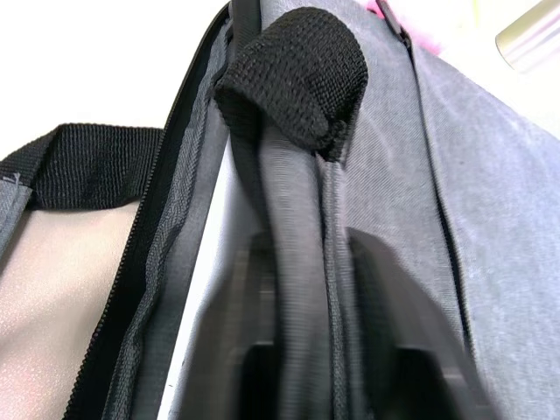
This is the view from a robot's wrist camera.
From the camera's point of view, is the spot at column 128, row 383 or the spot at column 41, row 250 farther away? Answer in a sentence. I'd go with the spot at column 41, row 250.
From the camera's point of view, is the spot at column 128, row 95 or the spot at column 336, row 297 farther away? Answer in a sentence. I'd go with the spot at column 128, row 95.
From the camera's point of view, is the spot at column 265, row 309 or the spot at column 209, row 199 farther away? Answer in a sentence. I'd go with the spot at column 209, row 199.
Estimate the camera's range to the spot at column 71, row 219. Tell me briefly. Maybe 12.0 centimetres.
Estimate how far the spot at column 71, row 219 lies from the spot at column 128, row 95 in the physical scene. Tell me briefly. Somewhere around 5.8 centimetres.
